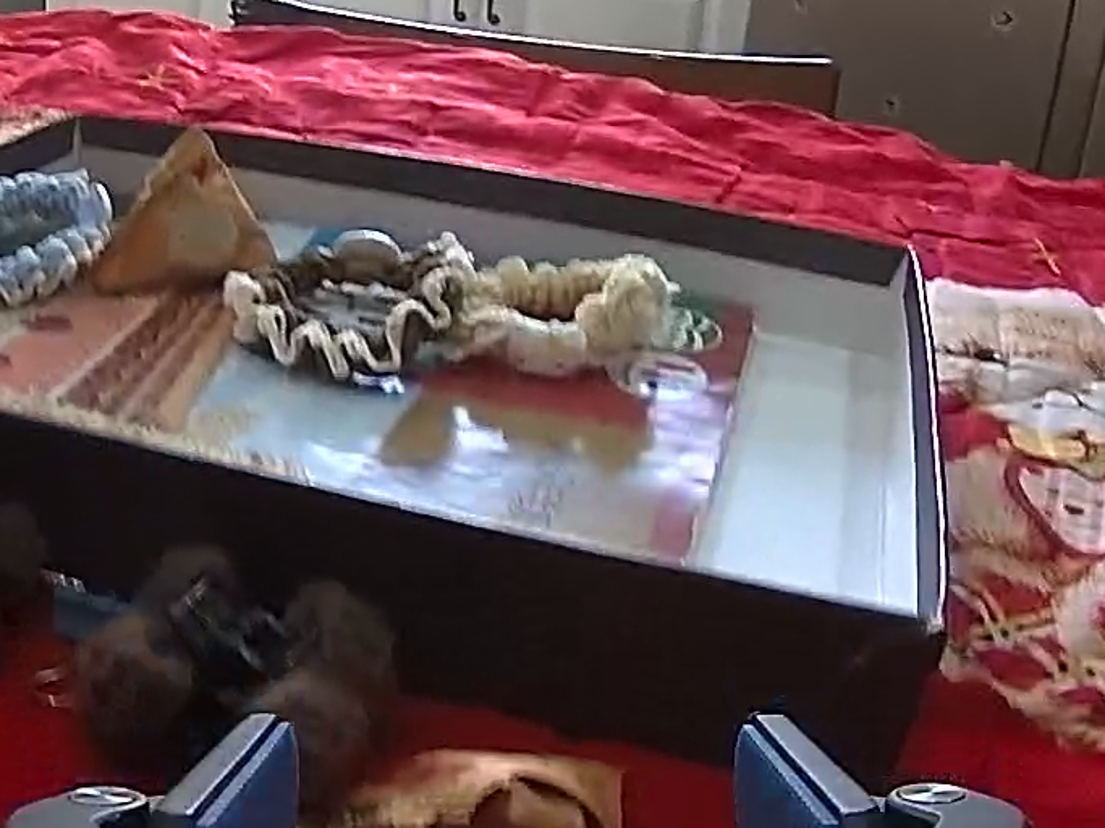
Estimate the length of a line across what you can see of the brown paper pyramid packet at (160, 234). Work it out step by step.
Actual size ≈ 5.8 cm
Edges: (85, 278), (240, 190)
Apparent size = √((240 − 85)² + (278 − 190)²) = 178 px
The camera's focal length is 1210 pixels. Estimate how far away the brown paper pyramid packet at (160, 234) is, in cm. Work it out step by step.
Distance = focal length × actual size ÷ apparent size = 1210 × 5.8 ÷ 178 = 39.4 cm
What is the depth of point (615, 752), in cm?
22.3
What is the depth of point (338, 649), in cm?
20.7
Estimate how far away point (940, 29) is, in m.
1.338
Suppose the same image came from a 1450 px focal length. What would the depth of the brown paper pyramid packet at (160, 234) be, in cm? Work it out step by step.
Distance = focal length × actual size ÷ apparent size = 1450 × 5.8 ÷ 178 = 47.2 cm
